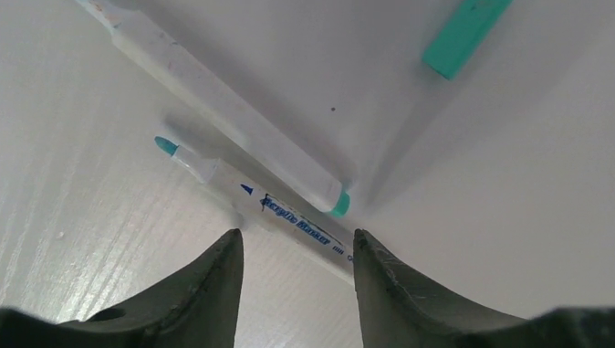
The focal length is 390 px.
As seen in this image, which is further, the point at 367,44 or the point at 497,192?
the point at 497,192

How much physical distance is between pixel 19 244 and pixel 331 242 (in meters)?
0.118

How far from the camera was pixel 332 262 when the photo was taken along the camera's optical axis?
153 millimetres

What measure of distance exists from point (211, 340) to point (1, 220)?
0.104 metres

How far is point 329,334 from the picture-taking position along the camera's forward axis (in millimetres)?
185

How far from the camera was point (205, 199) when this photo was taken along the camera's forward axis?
14.4 cm

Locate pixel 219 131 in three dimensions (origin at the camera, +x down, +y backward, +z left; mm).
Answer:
(-14, -133, 30)

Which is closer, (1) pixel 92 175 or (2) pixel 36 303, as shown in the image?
(1) pixel 92 175

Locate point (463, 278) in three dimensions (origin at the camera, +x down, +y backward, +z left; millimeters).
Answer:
(48, -177, -71)

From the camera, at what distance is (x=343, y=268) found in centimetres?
15.6

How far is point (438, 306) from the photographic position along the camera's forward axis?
3.00 inches

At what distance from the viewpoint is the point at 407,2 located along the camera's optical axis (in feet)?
0.396

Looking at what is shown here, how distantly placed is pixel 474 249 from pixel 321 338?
82 millimetres

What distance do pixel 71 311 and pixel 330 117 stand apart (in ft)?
0.445

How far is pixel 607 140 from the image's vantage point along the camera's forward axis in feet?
0.497

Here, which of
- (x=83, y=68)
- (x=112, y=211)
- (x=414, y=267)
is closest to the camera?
(x=83, y=68)

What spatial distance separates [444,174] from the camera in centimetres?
15.1

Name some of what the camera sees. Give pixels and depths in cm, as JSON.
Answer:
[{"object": "longer pen", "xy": [206, 93], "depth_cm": 12.0}, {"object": "pale counter", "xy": [51, 245], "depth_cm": 14.6}, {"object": "white printed pen", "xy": [287, 217], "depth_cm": 14.5}, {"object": "loose teal cap", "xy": [471, 11], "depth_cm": 12.0}]
